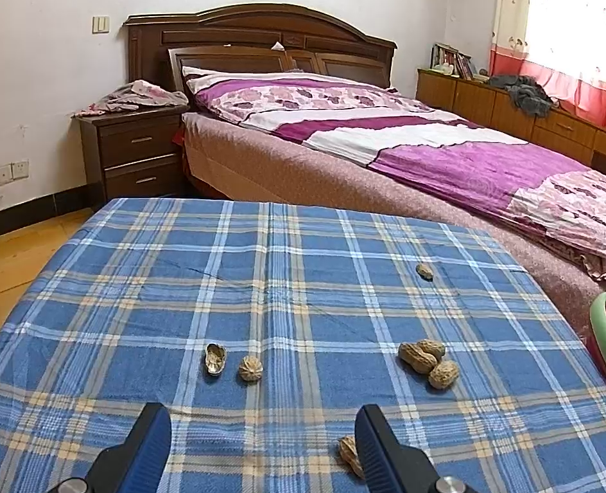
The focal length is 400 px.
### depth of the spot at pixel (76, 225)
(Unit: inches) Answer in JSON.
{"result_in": 65.8}

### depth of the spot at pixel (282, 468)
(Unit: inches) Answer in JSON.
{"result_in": 7.8}

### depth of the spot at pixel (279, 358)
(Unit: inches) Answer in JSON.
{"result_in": 11.0}

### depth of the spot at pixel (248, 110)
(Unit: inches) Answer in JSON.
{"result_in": 65.7}

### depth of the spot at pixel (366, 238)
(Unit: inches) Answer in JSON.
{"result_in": 18.9}

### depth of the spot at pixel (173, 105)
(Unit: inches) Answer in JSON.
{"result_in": 66.5}

